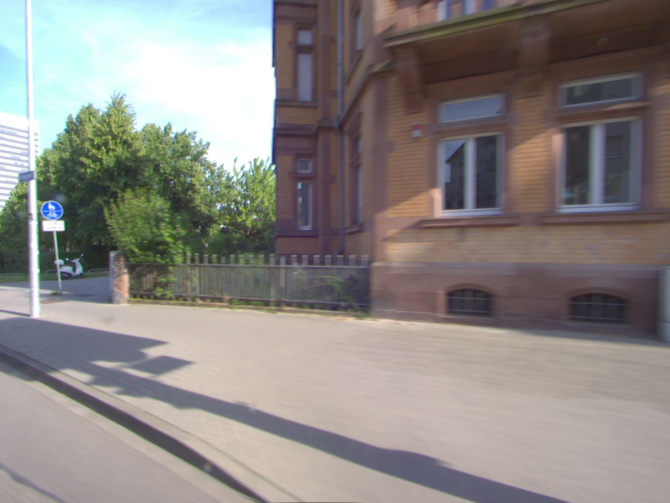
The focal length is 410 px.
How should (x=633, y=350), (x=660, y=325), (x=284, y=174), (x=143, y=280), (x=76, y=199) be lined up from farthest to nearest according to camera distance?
(x=76, y=199)
(x=284, y=174)
(x=143, y=280)
(x=660, y=325)
(x=633, y=350)

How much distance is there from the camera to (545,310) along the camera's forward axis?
7.04 meters

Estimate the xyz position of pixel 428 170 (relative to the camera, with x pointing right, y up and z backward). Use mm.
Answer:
(1739, 1456, -7820)

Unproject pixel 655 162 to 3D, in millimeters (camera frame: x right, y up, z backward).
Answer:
(4880, 1305, -6563)

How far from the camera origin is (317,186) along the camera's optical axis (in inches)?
488

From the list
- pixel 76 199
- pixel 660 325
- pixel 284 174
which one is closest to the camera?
pixel 660 325

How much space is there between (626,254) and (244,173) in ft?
123

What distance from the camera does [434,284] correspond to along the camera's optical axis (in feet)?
25.3

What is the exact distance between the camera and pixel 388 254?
810cm

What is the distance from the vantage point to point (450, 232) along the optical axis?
25.2ft

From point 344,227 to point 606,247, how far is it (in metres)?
6.23

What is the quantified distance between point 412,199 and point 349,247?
321 cm

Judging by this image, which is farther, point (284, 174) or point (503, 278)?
point (284, 174)

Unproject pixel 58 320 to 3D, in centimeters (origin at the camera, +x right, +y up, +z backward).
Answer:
(-560, -134, -803)

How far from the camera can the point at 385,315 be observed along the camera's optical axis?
8029 millimetres

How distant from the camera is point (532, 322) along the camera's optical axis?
279 inches

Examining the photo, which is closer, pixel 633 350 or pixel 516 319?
pixel 633 350

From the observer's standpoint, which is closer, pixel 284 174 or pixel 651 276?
pixel 651 276

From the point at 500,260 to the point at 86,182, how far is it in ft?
98.4

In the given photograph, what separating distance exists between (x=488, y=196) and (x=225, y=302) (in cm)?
796

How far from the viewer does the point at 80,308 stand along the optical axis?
959cm

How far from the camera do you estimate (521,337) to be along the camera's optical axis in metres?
6.48

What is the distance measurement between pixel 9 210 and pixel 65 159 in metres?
50.3
